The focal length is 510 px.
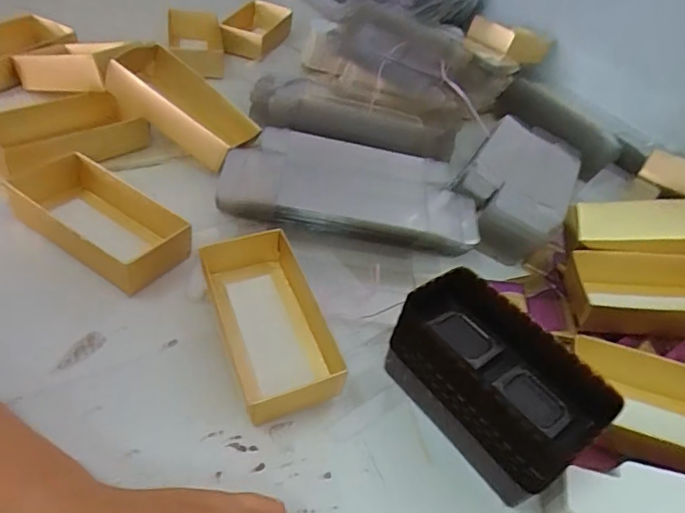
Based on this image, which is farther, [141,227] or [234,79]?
[234,79]

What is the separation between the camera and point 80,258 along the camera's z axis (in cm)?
34.8

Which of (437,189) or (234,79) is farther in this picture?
(234,79)

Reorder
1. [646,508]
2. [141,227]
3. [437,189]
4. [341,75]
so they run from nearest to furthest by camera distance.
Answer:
[646,508], [141,227], [437,189], [341,75]

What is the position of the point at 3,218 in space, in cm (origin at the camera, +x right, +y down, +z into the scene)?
(-23.4, -2.6, 35.6)

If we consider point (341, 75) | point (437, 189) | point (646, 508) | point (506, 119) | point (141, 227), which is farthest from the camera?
point (341, 75)

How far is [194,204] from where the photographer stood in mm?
417

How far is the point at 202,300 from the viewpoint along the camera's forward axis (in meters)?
0.347

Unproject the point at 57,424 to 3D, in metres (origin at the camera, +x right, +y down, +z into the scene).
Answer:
(-0.149, 0.088, 0.269)

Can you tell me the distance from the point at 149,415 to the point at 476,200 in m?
0.297

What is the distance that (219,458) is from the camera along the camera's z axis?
10.61 inches

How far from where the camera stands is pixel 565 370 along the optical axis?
277mm

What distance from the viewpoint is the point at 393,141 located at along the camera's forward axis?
1.577ft

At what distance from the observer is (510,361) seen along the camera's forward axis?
0.943ft

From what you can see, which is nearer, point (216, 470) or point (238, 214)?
point (216, 470)

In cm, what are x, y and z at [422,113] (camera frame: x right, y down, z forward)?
(8.4, -15.0, 54.1)

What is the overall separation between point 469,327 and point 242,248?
0.154m

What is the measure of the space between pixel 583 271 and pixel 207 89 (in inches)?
14.19

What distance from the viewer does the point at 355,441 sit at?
29.1 cm

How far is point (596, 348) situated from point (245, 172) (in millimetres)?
285

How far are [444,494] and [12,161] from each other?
372 mm

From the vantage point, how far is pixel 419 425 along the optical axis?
0.994 feet

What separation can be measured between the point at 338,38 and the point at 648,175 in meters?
0.362
